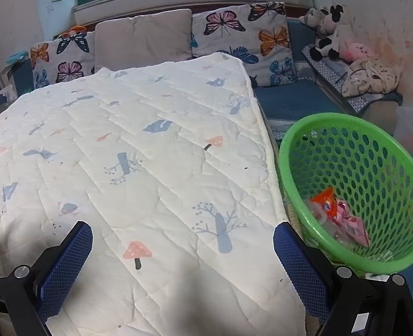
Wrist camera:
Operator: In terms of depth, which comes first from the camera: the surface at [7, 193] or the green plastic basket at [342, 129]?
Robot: The surface at [7, 193]
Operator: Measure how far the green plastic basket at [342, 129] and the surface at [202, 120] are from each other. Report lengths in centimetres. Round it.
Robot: 25 centimetres
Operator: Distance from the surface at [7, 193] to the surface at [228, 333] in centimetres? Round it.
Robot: 37 centimetres
